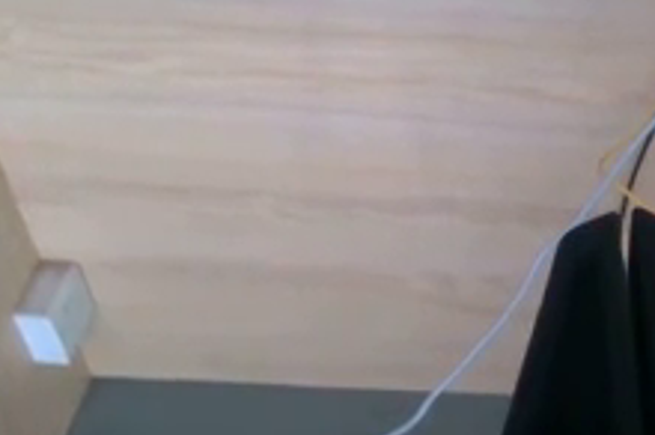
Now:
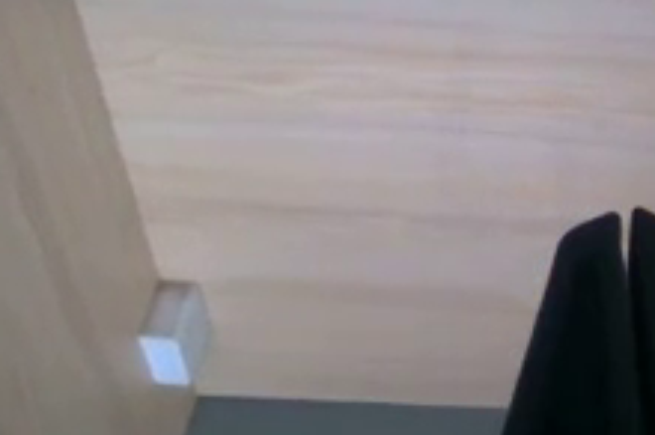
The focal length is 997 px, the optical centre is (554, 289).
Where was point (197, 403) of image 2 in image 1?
[90, 384]
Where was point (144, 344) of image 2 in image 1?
[19, 323]
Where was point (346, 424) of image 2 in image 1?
[238, 406]
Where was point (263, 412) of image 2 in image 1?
[156, 394]
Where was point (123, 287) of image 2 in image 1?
out of view
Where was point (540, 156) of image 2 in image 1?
[400, 135]
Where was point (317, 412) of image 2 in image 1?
[209, 394]
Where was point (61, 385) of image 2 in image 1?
out of view
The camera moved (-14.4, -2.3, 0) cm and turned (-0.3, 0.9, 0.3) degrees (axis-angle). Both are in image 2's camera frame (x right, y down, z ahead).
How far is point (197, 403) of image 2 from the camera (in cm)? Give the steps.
In image 1: (90, 384)
Lens distortion: small
Without the rotation = (90, 384) rotated by (0.3, -0.9, -0.3) degrees = (72, 382)
Disparity in x = 72 - 197 = -125 px
Pixels from centre = 72 - 554 = -482 px
Depth = (focal length * move right - pixels from centre * move ahead) / disparity = (997 * (-14.4) - (-482) * 0) / (-125) = (-14356.8 - 0) / (-125) = -14356.8 / (-125) = 114.9 cm
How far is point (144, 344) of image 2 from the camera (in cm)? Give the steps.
In image 1: (19, 323)
Lens distortion: small
Without the rotation = (19, 323) rotated by (0.3, -0.9, -0.3) degrees = (-1, 321)
Disparity in x = -1 - 144 = -145 px
Pixels from centre = -1 - 554 = -555 px
Depth = (focal length * move right - pixels from centre * move ahead) / disparity = (997 * (-14.4) - (-555) * 0) / (-145) = (-14356.8 - 0) / (-145) = -14356.8 / (-145) = 99.0 cm
